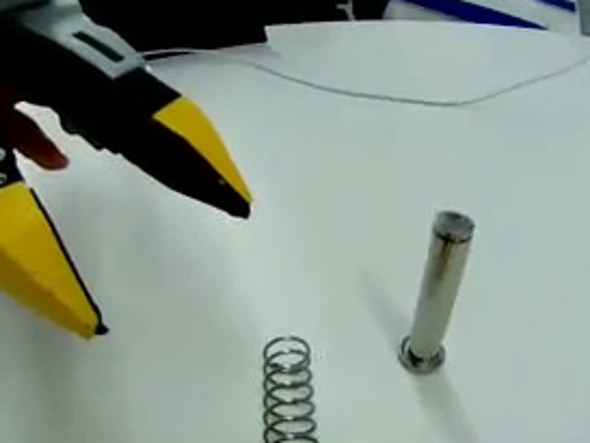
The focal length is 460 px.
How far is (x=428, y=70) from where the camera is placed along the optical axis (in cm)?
44.8

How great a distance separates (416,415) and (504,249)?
0.341 feet

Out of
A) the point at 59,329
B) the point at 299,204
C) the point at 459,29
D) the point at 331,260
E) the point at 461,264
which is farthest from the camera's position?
the point at 459,29

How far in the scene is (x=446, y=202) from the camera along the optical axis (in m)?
0.233

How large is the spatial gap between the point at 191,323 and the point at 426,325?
8.6 centimetres

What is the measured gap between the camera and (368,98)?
1.206 feet

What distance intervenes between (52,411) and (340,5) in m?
2.334

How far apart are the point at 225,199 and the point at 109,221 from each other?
9.9 cm

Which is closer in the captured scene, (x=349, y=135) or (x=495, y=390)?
(x=495, y=390)

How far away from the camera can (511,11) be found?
2473mm

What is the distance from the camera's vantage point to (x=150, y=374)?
0.476 feet

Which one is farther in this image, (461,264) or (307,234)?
(307,234)

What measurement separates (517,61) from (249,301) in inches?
20.35

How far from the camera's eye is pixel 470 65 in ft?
1.554

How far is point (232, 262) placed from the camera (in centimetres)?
19.5

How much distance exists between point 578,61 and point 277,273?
64.5 cm

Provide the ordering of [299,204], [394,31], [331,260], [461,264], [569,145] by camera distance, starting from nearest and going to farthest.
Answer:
[461,264]
[331,260]
[299,204]
[569,145]
[394,31]

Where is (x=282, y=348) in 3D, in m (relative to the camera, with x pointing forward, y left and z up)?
(0.156, 0.005, -0.045)

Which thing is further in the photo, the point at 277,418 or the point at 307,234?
the point at 307,234

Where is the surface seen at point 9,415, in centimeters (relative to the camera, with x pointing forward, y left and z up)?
(12.6, 10.0, -6.7)

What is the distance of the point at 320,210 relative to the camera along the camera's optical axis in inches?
8.97

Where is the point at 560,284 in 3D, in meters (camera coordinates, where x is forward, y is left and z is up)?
(0.178, -0.119, -0.027)

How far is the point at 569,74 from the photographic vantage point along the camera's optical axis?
19.31 inches
